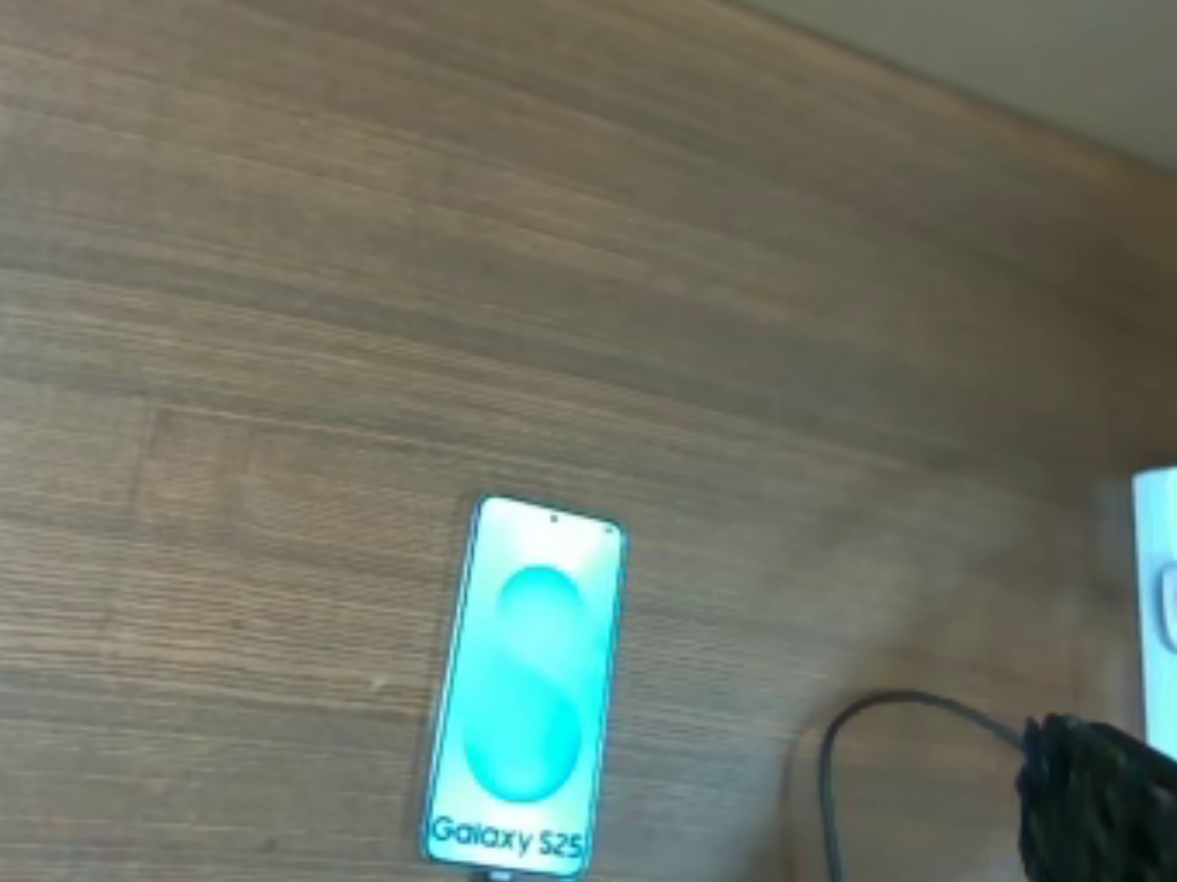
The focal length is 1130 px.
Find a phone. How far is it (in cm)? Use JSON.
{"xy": [517, 738], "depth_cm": 45.2}
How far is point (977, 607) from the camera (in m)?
0.575
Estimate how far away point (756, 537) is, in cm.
53.1
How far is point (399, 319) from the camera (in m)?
0.487
